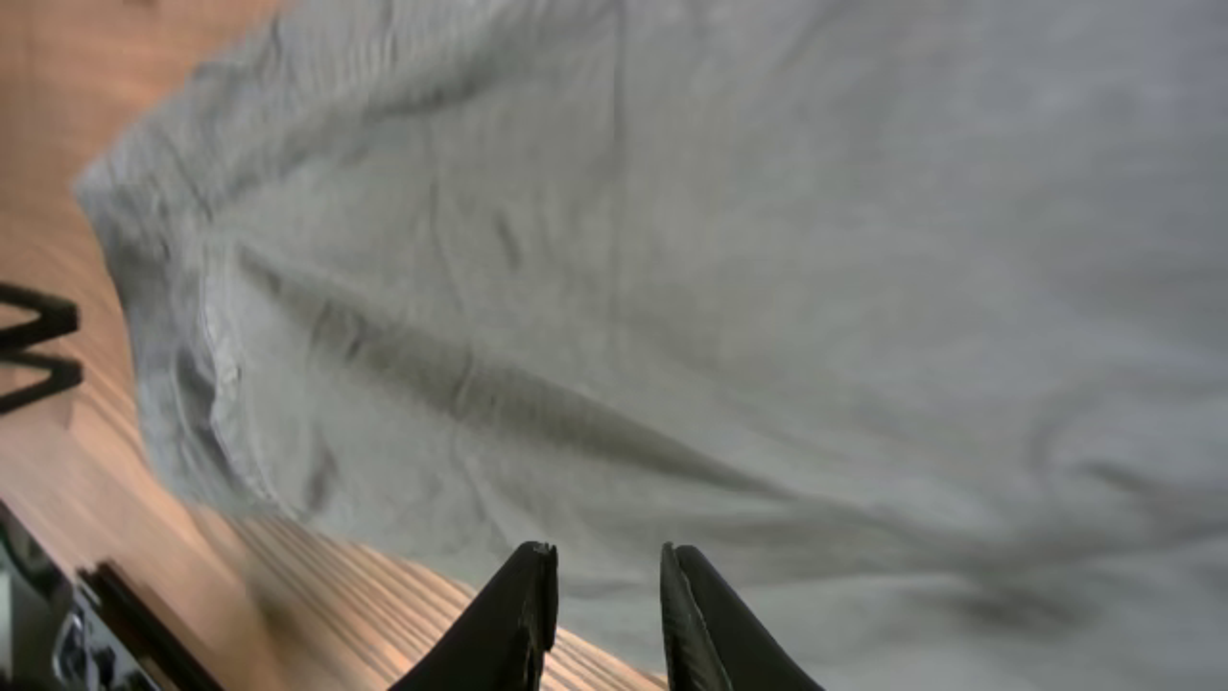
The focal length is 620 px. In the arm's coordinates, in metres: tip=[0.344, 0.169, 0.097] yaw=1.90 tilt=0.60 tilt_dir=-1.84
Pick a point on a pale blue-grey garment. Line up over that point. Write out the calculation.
Pale blue-grey garment: pixel (607, 277)
Spot straight below the gripper: (789, 427)
Gap right in the image ≈ -0.066 m
Gap up in the image ≈ 0.046 m
Image right, in the arm's axes = (cos(yaw), sin(yaw)) = (cos(1.90), sin(1.90)) = (-0.323, 0.946)
Image up, in the arm's axes = (-sin(yaw), cos(yaw)) = (-0.946, -0.323)
Move = gap right × image right + gap up × image up = -0.066 × (-0.323, 0.946) + 0.046 × (-0.946, -0.323) = (-0.022, -0.077) m
Target = tip + move = (0.344, 0.169) + (-0.022, -0.077) = (0.322, 0.092) m
Length of the move = √((-0.022)² + (-0.077)²) = 0.080 m
Already lined up (within 0.02 m)? 0.080 ≥ 0.02, so no
